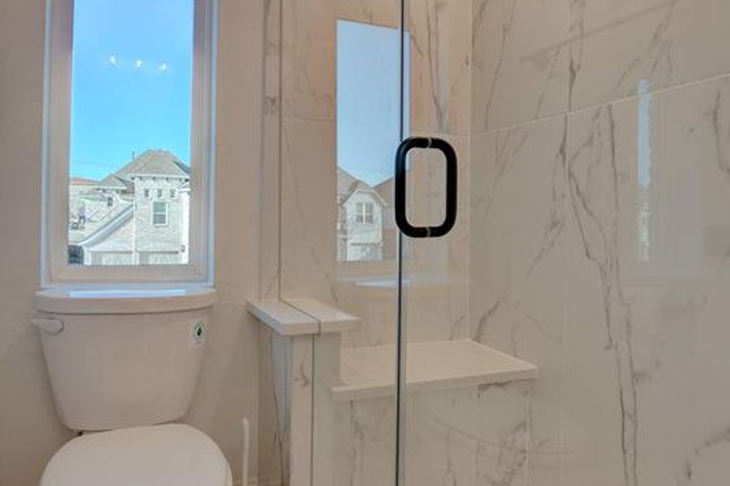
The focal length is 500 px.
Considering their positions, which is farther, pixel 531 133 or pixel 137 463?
pixel 531 133

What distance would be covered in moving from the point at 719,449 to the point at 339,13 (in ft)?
4.86

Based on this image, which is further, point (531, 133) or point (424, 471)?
point (531, 133)

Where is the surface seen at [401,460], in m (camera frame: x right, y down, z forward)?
(0.08, 0.55, 1.30)

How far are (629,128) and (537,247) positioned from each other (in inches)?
17.7

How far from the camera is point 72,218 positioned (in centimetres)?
153

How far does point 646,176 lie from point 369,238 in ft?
2.44

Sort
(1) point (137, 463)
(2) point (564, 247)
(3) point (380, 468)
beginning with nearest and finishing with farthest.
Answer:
(1) point (137, 463), (3) point (380, 468), (2) point (564, 247)

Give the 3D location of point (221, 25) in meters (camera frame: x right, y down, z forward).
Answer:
(-0.47, -0.71, 1.57)

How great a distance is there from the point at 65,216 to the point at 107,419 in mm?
657

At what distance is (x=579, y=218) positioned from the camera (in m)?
1.56

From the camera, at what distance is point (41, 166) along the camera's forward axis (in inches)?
53.9

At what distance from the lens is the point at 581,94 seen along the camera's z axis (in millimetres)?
1539

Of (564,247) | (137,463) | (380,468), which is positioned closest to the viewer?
(137,463)

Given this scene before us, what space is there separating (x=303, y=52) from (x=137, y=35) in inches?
22.7

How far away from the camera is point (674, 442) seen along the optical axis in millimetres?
1324

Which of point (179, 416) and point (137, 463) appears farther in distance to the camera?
point (179, 416)

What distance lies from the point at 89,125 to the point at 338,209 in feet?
2.82

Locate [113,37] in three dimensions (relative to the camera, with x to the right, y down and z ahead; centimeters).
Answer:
(-84, -69, 157)

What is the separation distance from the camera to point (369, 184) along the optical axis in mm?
1402

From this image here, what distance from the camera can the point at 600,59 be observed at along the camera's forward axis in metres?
1.49

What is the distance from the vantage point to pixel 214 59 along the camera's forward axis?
62.4 inches

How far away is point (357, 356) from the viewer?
142cm
